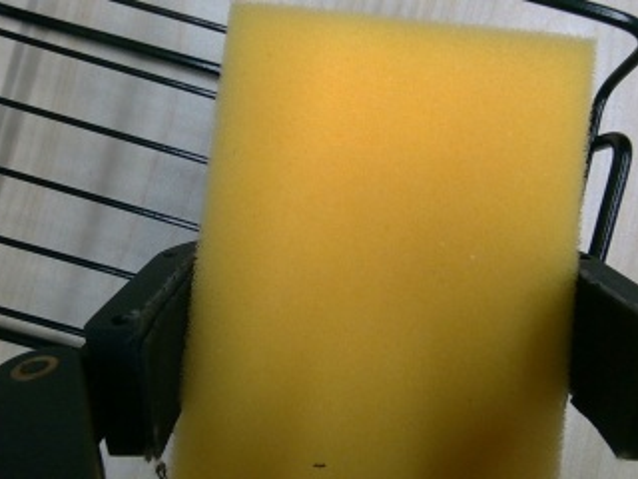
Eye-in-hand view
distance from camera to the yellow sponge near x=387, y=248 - 3 in
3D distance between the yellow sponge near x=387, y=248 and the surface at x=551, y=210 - 1 in
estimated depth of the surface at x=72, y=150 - 6 in
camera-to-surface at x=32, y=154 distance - 6 in
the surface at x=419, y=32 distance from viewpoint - 3 in
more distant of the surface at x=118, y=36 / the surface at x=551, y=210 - the surface at x=118, y=36
